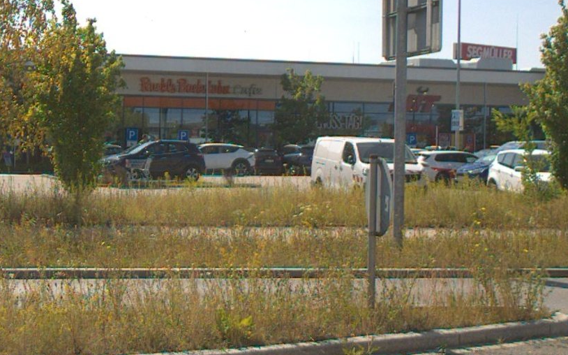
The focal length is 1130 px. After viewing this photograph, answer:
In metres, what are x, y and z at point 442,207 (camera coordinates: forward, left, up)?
(21.00, -2.85, -0.52)

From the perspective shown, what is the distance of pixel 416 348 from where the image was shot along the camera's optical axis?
8.43 meters

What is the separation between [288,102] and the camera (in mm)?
67006

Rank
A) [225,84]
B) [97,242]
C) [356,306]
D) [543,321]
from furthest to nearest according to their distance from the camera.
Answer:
1. [225,84]
2. [97,242]
3. [356,306]
4. [543,321]

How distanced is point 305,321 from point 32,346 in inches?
84.3

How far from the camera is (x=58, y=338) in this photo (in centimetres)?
735

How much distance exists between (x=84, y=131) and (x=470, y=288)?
59.7ft

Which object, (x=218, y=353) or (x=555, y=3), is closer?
(x=218, y=353)

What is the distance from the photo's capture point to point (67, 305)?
741cm

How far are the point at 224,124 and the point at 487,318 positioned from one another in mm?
68826

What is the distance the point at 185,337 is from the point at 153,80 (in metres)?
62.8

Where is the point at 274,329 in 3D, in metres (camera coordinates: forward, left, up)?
(8.21, 0.07, -1.04)

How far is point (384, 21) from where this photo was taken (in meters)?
16.6

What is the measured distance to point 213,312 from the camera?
8.38 m

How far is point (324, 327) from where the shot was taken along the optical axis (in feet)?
27.0

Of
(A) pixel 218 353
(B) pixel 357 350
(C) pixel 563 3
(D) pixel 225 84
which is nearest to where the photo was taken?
(A) pixel 218 353

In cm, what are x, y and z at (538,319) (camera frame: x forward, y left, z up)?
(508, -110, -59)

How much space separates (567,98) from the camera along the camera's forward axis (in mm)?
29999

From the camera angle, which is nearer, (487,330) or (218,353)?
(218,353)

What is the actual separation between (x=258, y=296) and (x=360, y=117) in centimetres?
6777

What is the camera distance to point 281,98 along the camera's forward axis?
66945 mm

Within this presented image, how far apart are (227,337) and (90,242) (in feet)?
23.5

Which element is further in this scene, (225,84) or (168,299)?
(225,84)
